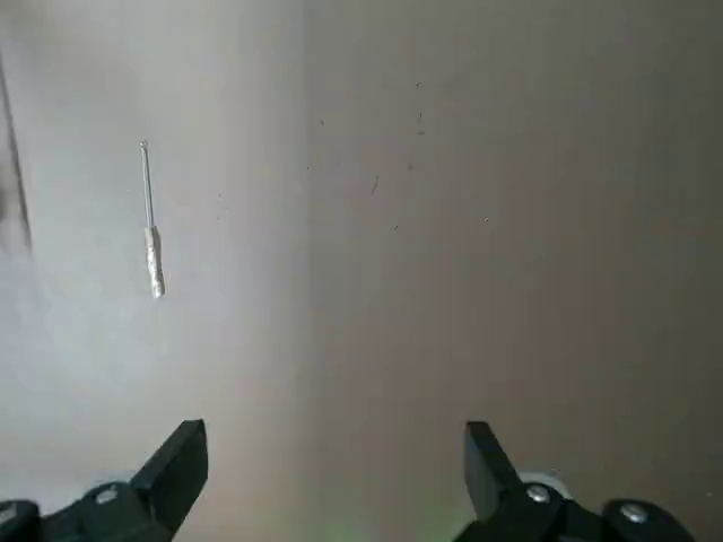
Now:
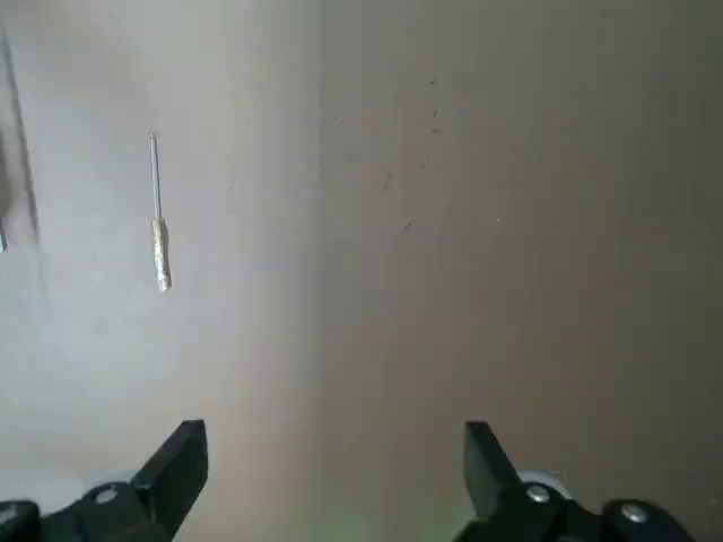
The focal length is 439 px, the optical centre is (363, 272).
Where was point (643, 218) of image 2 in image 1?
[632, 215]
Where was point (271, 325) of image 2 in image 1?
[265, 329]
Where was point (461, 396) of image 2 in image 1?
[455, 397]
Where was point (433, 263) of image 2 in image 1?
[424, 264]
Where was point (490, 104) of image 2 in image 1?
[477, 105]
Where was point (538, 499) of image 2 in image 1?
on the gripper
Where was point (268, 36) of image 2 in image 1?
[255, 43]
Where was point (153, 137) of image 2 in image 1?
[143, 145]
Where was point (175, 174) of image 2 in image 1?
[166, 181]
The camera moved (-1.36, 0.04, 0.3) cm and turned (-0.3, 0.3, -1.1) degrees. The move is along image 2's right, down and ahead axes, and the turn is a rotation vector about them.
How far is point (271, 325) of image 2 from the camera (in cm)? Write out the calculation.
Match in image 1: (265, 329)
Lens distortion: small
Corrected for the turn = (265, 329) rotated by (0.3, -0.3, 1.1) degrees = (262, 325)
Parallax in x = 262 - 271 = -9 px, too small to triangulate
Depth by eye ~ 57.7 cm
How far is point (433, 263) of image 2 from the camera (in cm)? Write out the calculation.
Match in image 1: (424, 264)
Lens distortion: small
Corrected for the turn = (424, 264) rotated by (0.3, -0.3, 1.1) degrees = (422, 263)
Parallax in x = 422 - 433 = -11 px
Pixels from centre = 422 - 363 = 59 px
Depth = (focal length * move right - pixels from centre * move ahead) / parallax = (439 * (-1.36) - 59 * 0.3) / (-11) = (-597.04 - 17.7) / (-11) = -614.74 / (-11) = 55.9 cm
